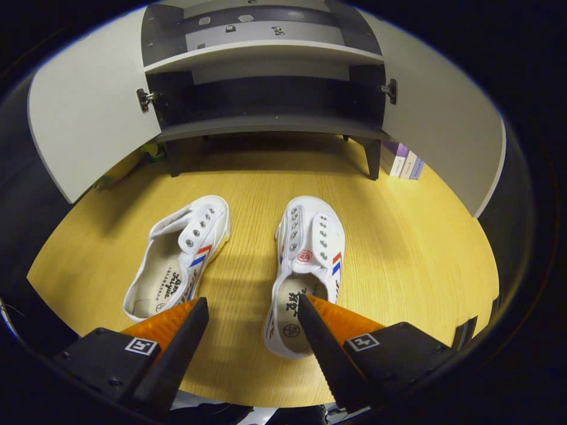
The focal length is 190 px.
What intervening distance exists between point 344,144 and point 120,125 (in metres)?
0.597

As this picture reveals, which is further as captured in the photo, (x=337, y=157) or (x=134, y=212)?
(x=337, y=157)

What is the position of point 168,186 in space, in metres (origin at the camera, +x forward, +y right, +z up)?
(0.373, -0.262, 0.072)

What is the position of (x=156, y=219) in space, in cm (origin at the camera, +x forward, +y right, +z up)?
(29.2, -23.5, -1.3)

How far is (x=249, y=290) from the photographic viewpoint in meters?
0.213

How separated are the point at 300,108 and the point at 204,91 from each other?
0.328 meters

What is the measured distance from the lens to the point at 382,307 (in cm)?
19.7

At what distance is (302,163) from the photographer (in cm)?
44.8

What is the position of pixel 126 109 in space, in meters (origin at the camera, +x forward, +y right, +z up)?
(0.187, -0.253, 0.209)

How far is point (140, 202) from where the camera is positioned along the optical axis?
1.064 feet

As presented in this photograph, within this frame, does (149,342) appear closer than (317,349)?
Yes

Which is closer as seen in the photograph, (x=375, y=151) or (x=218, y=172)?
(x=375, y=151)

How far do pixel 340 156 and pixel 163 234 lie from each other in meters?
0.477

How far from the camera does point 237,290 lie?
0.697 feet

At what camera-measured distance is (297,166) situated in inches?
17.09

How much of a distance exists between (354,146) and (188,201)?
0.528 meters

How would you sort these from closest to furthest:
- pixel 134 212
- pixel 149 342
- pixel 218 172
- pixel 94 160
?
pixel 149 342 → pixel 94 160 → pixel 134 212 → pixel 218 172

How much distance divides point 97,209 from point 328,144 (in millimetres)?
696

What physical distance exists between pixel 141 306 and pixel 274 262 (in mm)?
183

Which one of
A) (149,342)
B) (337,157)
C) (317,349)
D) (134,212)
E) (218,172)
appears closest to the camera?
(149,342)

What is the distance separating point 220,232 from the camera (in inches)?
9.22

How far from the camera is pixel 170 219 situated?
19.5cm

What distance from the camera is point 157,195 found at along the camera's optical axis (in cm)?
34.6
